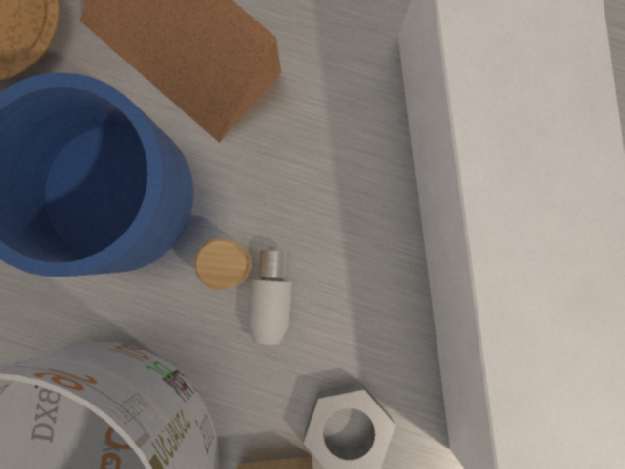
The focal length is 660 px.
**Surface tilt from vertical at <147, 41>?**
43 deg

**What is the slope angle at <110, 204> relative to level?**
0 deg

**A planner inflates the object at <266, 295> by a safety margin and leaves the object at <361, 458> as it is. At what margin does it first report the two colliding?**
1.0 inches

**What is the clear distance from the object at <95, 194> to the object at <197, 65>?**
0.5 inches

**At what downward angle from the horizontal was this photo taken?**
87 deg

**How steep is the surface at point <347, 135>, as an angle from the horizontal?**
0 deg

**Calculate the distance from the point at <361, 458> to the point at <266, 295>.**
2.9 inches

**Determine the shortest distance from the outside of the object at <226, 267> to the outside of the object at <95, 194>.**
0.5 inches

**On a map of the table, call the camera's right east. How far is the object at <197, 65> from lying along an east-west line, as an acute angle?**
41 deg

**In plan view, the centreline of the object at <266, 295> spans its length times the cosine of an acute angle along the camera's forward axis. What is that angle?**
2 deg

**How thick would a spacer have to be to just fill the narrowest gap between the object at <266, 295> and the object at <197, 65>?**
2.0 inches

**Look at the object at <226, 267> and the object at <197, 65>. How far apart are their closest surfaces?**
1.7 inches

